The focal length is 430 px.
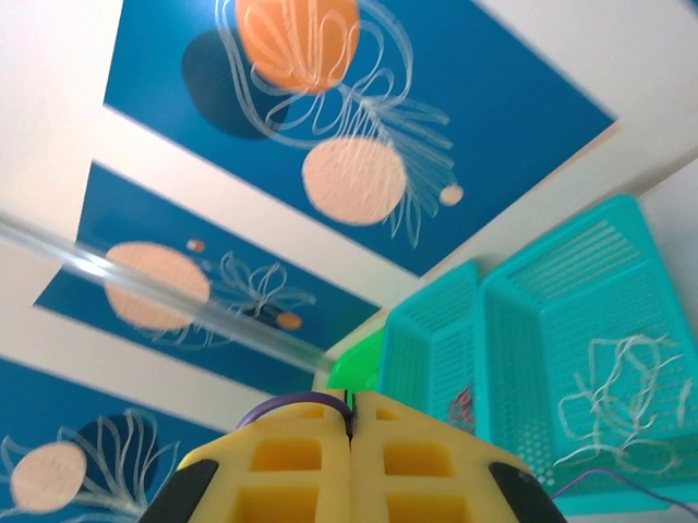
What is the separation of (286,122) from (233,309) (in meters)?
0.518

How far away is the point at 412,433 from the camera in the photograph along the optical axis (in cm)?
7.3

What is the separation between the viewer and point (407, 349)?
0.883m

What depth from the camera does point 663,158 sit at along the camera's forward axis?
0.596 metres

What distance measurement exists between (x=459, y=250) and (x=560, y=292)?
0.184 m

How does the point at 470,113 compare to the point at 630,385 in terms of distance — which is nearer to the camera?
the point at 630,385

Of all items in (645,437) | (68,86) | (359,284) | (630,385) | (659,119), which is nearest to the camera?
(645,437)

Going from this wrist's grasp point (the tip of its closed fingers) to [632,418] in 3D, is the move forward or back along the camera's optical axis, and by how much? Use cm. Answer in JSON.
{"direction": "forward", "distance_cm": 40.1}

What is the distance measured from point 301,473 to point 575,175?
0.687 meters

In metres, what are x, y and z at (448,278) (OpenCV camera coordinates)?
(0.187, 0.031, 0.790)

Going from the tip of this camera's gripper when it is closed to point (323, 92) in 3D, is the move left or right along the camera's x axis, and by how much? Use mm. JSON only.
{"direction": "left", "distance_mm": 34}

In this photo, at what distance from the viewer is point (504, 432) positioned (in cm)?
55.2

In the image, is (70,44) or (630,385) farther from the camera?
(70,44)

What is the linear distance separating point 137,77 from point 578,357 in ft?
2.427

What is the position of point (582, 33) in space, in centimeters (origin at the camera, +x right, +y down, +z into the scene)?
(27.7, -26.9, 49.8)

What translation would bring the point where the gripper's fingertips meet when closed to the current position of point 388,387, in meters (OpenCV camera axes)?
(0.079, 0.207, 0.726)

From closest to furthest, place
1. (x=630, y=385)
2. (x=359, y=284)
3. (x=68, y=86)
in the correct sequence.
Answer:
(x=630, y=385), (x=68, y=86), (x=359, y=284)

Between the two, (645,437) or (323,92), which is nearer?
(645,437)

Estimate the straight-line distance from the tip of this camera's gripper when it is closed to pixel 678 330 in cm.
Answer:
44.0

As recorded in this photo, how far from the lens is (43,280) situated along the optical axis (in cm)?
85.0

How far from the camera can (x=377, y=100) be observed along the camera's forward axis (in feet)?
1.936

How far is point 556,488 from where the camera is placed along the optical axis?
52.7 cm

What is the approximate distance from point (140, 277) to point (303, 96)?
58.3 cm

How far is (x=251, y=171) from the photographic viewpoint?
27.73 inches

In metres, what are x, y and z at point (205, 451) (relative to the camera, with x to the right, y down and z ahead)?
(-0.022, 0.030, 0.067)

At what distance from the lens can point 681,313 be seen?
1.338 ft

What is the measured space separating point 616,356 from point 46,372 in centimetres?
92.2
